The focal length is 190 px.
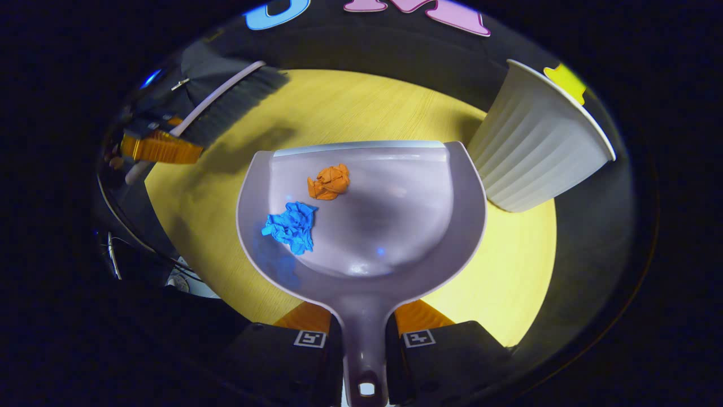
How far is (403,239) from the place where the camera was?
0.142 m

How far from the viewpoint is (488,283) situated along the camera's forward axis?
185mm

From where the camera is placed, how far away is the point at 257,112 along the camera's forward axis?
329mm

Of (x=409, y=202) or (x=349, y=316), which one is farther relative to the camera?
(x=409, y=202)

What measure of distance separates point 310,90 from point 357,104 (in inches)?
6.22

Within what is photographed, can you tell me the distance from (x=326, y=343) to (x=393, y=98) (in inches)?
18.13

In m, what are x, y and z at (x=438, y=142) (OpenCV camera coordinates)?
(0.074, -0.073, 0.154)

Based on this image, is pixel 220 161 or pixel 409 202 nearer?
pixel 409 202

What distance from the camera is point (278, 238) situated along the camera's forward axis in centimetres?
14.7

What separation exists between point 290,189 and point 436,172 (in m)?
0.136

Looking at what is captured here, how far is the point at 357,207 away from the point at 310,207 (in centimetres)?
4.1

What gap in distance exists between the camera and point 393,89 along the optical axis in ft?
1.176

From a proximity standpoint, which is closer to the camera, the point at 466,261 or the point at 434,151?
the point at 466,261

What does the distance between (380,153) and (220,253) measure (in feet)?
0.904

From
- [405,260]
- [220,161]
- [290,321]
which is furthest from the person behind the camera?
[220,161]

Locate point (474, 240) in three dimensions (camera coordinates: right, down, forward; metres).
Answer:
(0.073, 0.024, 0.100)

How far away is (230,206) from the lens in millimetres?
235

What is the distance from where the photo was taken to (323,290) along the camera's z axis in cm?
11.1

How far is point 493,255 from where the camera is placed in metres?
0.201

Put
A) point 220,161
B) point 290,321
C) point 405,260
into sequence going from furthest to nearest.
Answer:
point 220,161 > point 405,260 > point 290,321

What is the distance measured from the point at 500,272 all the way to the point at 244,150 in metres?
0.498

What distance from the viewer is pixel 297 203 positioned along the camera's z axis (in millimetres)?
155

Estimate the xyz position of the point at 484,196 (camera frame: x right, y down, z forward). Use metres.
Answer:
(0.087, -0.009, 0.108)
